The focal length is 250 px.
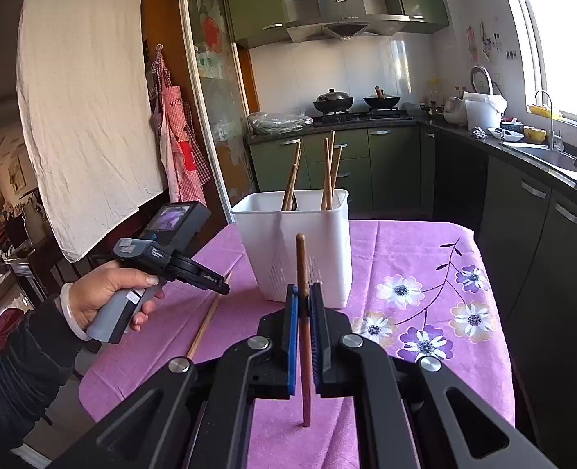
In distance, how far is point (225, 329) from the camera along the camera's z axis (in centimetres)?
35.0

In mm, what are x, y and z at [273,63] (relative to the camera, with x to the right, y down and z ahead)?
(-153, -1544, 1899)

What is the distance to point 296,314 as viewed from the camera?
0.102 metres

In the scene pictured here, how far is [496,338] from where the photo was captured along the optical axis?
21.9 cm

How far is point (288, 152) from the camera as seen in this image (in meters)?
1.786

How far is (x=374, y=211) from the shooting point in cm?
194.6

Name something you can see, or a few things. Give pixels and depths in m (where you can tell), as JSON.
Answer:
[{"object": "white slotted holder", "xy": [269, 241], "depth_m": 0.317}, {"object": "sink counter", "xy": [547, 155]}, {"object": "reddish-brown chopstick", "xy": [302, 258]}]

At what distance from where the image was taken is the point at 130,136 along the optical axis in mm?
1021

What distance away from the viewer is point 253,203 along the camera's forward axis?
1.180 feet

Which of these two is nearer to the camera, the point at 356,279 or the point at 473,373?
the point at 473,373

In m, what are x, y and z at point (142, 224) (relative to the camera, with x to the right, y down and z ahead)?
(-1.179, -0.078, 1.797)

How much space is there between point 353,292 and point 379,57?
7.478 ft

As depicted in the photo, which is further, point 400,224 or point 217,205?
point 217,205

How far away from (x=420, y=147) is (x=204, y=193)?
1519mm

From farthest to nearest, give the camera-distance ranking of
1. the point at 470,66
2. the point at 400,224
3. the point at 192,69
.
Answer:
the point at 470,66 > the point at 192,69 > the point at 400,224

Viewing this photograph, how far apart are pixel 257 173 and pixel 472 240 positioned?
1.684 meters

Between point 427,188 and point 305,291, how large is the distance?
1.834 meters

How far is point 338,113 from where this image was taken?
1.870m
